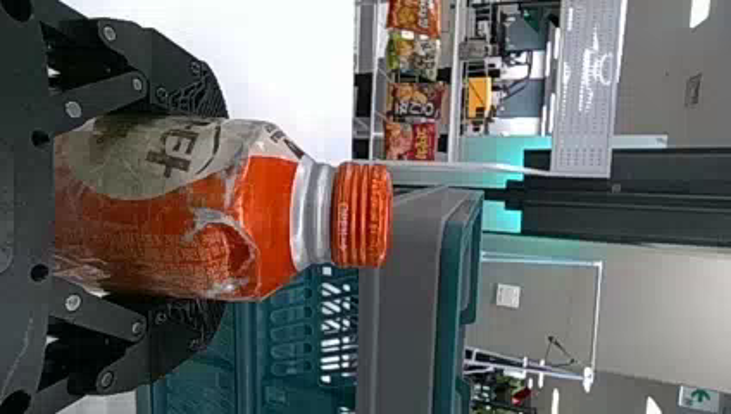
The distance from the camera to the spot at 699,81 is 3.24 m.
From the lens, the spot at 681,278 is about 1.85 m away.
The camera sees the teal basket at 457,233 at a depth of 0.21 m.
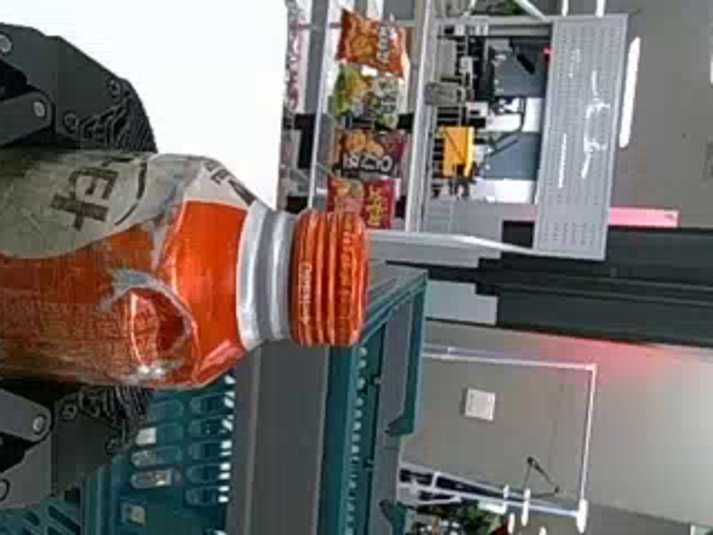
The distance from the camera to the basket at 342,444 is 0.22 m.
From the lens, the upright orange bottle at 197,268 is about 0.12 m away.
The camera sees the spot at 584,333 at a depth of 1.51 m.
